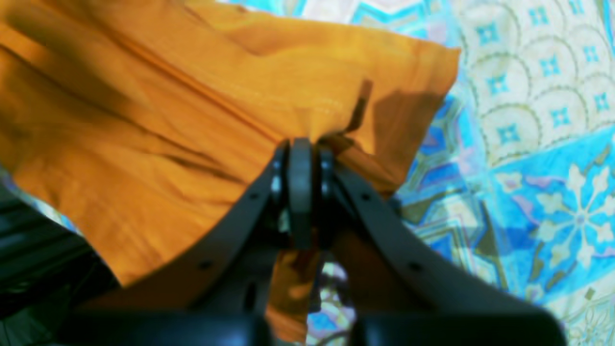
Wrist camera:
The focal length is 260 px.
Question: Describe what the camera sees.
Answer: A crumpled piece of fabric lies on a patterned surface with geometric and floral designs. Dark gripper fingers reach in from the bottom edge and meet near the middle of the cloth. A dark area is visible in the lower left corner.

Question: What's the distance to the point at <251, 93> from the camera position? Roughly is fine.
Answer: Approximately 0.13 m.

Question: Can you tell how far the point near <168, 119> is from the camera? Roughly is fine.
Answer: Approximately 0.14 m.

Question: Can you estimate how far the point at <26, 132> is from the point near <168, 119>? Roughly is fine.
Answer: Approximately 0.09 m.

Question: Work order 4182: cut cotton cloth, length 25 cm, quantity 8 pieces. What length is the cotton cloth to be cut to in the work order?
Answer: 25 cm

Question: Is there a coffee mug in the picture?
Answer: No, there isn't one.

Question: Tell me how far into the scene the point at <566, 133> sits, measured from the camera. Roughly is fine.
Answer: Approximately 0.15 m.

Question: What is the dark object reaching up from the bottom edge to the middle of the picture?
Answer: The robot or hand-held gripper's fingers.

